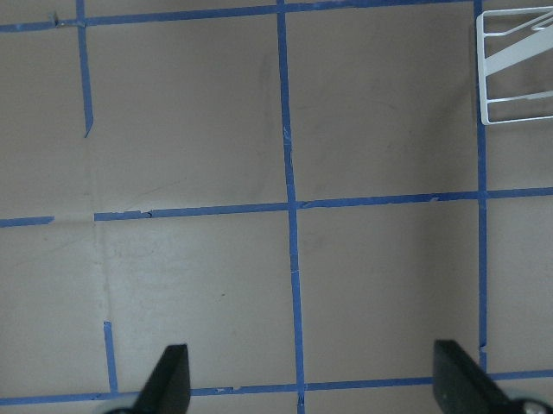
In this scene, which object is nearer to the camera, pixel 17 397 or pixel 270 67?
pixel 270 67

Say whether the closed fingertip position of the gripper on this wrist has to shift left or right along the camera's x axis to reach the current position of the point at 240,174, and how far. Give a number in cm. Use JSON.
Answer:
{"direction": "left", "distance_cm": 5.9}

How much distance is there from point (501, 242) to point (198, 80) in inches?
16.93

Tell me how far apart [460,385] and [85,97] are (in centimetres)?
51.1

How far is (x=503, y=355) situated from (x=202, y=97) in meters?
0.508

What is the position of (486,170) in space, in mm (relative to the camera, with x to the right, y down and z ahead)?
(259, -46, 499)

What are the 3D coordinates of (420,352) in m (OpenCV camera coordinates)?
(0.184, 0.189, 0.522)

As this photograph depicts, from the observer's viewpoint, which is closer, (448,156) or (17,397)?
(448,156)

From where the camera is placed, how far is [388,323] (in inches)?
20.42

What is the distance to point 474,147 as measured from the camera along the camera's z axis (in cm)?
49.6

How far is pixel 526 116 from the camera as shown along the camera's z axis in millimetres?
491

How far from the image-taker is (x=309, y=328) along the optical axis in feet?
1.707

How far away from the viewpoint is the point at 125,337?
0.524 meters

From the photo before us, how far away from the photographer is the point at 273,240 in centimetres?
51.0

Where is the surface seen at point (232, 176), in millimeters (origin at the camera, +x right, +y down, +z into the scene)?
(-58, -39, 503)

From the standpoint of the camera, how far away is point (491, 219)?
1.655ft

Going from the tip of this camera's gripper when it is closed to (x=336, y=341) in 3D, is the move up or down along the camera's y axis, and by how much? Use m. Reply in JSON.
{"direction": "down", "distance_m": 0.118}

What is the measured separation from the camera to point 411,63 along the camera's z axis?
0.487m

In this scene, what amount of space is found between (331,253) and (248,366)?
18.4cm

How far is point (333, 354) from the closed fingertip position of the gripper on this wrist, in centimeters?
39.2

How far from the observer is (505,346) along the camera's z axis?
0.520m

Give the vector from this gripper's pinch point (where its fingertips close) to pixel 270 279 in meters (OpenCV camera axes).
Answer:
(-0.022, 0.036, 0.355)

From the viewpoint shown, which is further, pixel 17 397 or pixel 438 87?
pixel 17 397

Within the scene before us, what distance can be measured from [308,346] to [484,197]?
292 millimetres

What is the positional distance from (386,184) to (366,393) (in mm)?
276
